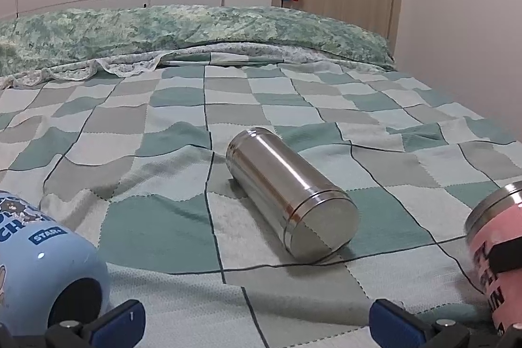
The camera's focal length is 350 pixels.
> How about the steel flask, does it exceed 0.036 meters across? Answer in JSON.
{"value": true}
> Need the closer of the checked blanket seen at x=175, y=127 and the green duvet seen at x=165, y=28 to the camera. Answer in JSON.
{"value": "checked blanket"}
> What distance is the blue printed cup from the camera at (m)? Answer in JSON.
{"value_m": 0.157}
> What is the Euclidean distance between the green duvet and the checked blanket (m)? Answer in JSON.
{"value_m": 0.584}
